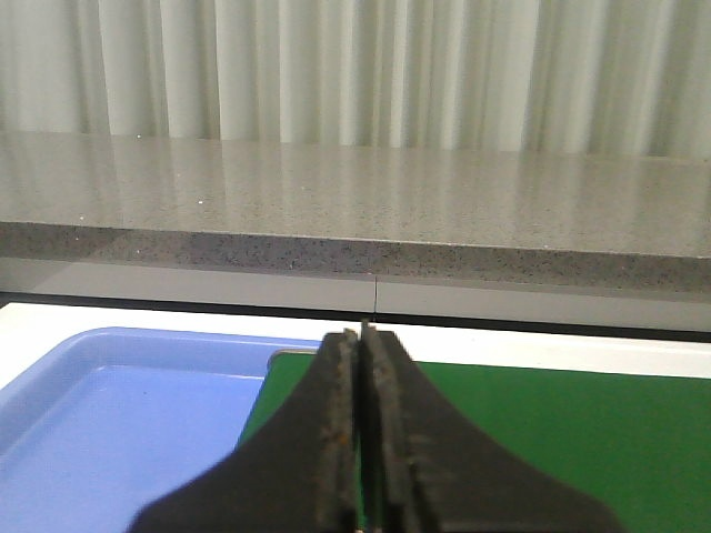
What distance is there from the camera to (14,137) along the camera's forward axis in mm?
1120

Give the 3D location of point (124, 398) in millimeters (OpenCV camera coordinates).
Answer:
(-192, 129, 455)

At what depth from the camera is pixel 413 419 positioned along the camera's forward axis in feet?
0.259

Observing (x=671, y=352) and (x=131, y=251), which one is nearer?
(x=671, y=352)

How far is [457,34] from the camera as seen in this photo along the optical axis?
1024 millimetres

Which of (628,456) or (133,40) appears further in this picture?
(133,40)

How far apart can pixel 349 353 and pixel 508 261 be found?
0.480 meters

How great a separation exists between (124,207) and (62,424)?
304 millimetres

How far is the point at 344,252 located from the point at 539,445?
1.001 feet

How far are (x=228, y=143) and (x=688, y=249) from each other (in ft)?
2.745

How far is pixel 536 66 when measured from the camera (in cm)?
101.1

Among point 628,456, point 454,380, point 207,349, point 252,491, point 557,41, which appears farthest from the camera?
point 557,41

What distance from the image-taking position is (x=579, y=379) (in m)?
0.374

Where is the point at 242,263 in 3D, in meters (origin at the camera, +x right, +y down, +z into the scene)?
(-0.123, 0.024, 0.591)

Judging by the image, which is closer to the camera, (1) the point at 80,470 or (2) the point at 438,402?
(2) the point at 438,402

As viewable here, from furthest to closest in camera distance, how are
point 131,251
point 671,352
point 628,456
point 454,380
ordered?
point 131,251 > point 671,352 > point 454,380 > point 628,456

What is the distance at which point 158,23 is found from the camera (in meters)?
1.109

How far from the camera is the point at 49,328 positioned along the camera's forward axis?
571mm

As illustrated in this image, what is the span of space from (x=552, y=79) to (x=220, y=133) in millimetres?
673

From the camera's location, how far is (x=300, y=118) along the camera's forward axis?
1127mm

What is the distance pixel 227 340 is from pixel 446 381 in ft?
0.690

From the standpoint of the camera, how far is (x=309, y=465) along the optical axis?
6.7cm

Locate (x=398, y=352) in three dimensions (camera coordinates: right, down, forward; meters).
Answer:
(0.008, 0.021, 0.105)
